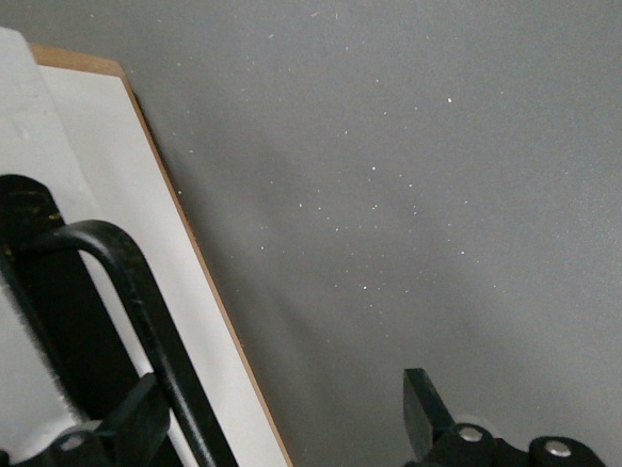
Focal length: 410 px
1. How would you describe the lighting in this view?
Dim and soft, with faint shadows
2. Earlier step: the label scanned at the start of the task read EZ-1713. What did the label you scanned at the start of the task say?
EZ-1713
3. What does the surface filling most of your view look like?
Plain grey with small white specks
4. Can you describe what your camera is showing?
A speckled grey surface fills most of the view, with a white panel edged in brown and a black bar handle on the left, and black gripper parts along the bottom edge.
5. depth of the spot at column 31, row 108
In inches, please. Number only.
6.2
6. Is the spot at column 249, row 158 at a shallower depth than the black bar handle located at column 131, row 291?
No.
